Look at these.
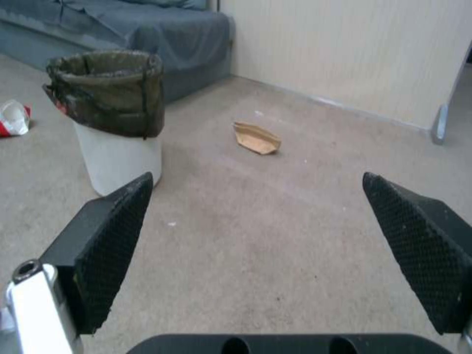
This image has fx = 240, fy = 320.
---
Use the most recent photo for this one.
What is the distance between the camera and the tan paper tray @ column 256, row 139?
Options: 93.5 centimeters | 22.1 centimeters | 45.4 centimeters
93.5 centimeters

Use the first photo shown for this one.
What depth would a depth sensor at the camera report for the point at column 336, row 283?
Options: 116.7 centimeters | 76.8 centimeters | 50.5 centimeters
50.5 centimeters

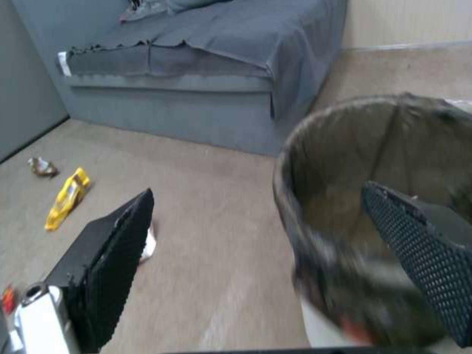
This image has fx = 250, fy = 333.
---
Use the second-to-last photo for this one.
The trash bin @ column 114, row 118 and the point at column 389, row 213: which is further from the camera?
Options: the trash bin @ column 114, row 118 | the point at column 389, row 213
the trash bin @ column 114, row 118

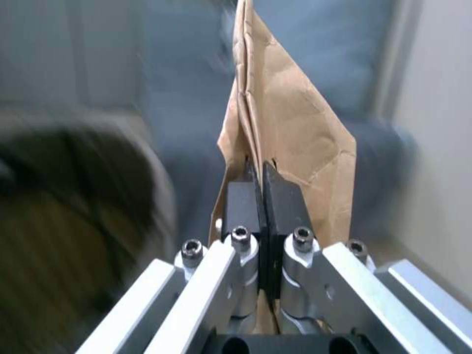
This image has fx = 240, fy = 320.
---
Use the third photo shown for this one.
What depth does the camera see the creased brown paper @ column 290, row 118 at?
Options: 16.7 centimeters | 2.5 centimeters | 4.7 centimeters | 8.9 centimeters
16.7 centimeters

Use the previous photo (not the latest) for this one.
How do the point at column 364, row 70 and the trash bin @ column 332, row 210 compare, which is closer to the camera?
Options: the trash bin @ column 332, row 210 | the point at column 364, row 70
the trash bin @ column 332, row 210

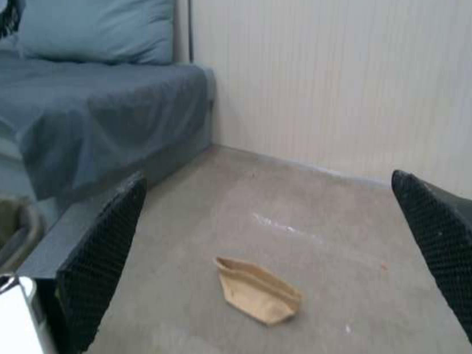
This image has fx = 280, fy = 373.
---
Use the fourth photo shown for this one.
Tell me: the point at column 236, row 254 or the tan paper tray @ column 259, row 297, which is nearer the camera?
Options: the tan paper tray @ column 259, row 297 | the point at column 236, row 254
the tan paper tray @ column 259, row 297

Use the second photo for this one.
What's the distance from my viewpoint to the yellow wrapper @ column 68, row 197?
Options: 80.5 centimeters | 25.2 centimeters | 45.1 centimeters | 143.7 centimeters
80.5 centimeters

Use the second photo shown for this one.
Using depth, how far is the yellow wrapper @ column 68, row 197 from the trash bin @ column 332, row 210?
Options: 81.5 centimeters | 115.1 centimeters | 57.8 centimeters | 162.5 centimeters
81.5 centimeters

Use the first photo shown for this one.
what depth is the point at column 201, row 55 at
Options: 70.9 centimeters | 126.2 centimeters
126.2 centimeters

